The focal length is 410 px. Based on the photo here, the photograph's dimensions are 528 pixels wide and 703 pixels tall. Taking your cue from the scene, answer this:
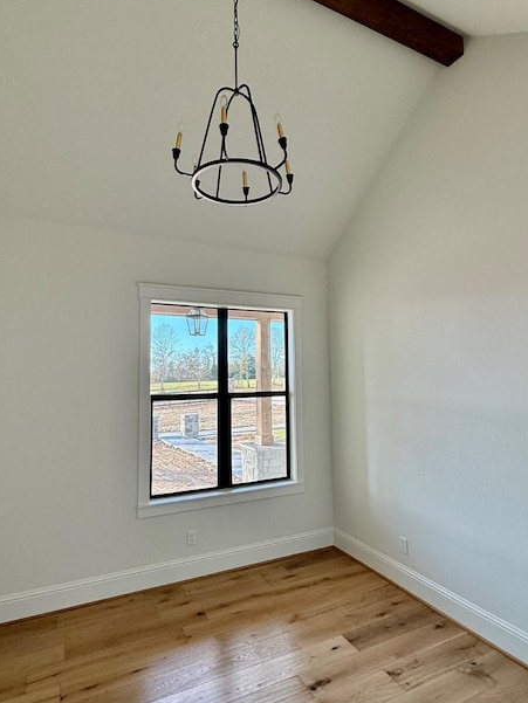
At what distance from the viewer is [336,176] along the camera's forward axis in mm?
3221

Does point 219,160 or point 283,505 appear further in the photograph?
point 283,505

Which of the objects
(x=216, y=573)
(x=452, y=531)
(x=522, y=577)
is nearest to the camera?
(x=522, y=577)

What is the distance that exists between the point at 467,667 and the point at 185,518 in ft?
6.58

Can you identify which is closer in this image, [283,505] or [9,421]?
[9,421]

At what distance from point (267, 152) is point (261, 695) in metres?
3.23

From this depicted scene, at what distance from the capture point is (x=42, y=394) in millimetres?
2798

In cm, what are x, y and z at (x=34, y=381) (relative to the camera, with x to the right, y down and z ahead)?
(-157, 21, 278)

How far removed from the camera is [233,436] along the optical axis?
357cm

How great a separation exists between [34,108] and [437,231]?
2617mm

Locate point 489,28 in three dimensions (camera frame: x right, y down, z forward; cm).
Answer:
(128, -184, 235)

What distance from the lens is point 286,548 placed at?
3583 millimetres

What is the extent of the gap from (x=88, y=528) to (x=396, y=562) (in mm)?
2275

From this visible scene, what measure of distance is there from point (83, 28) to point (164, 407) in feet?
7.94

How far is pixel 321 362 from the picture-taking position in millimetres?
3893

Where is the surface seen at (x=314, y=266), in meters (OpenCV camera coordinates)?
(0.47, -0.81, 3.92)

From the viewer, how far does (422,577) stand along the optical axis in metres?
2.89

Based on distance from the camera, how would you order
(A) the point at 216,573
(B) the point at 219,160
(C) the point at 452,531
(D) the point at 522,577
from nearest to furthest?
(B) the point at 219,160 < (D) the point at 522,577 < (C) the point at 452,531 < (A) the point at 216,573

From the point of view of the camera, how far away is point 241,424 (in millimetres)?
3624

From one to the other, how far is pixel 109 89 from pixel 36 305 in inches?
57.1

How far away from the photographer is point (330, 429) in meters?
3.90

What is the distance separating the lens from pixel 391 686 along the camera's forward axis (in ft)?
6.88

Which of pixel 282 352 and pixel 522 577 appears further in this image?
pixel 282 352
